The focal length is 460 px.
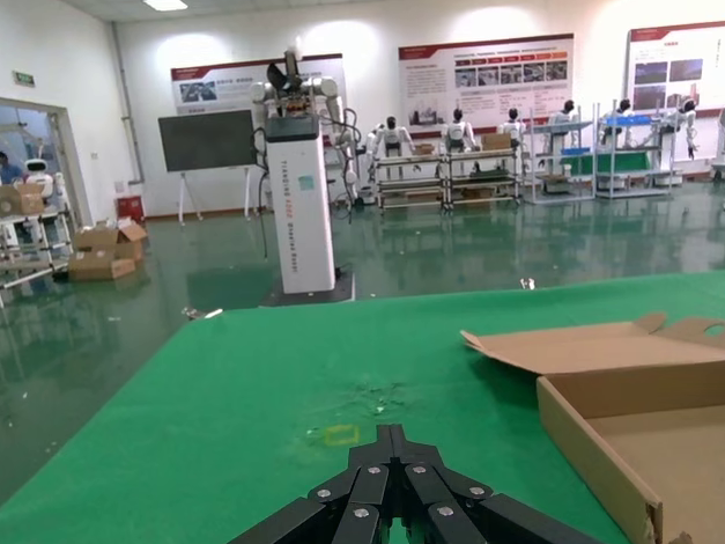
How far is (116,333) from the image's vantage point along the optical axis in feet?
10.062

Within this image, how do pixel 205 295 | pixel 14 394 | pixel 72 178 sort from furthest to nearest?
pixel 72 178 → pixel 205 295 → pixel 14 394

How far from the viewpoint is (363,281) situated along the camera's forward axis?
3495mm

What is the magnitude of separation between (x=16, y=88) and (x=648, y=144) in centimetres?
760.2

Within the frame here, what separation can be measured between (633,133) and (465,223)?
9.480 feet

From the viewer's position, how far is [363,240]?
457.3cm

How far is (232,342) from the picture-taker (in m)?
0.779

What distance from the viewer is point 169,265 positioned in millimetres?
4500

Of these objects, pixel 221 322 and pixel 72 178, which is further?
pixel 72 178

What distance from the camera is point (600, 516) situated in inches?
14.53

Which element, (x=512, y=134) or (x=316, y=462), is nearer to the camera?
(x=316, y=462)

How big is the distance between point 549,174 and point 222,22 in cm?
496.3

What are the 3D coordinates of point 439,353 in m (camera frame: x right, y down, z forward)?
(0.117, 0.124, 0.690)

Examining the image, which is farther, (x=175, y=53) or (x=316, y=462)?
(x=175, y=53)

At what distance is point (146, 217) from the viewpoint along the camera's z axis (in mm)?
6955

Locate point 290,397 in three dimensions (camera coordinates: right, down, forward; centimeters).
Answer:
(-9.5, 16.7, 60.2)

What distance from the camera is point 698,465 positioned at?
418 millimetres

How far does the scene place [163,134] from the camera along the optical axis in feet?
20.660

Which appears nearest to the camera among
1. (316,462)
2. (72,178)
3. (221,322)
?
(316,462)

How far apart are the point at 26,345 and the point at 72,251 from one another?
199.3cm

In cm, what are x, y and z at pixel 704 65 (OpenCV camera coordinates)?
(463.3, -279.3, 611.4)

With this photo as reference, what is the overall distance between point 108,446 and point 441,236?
13.710ft

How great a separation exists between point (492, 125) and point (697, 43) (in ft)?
9.338
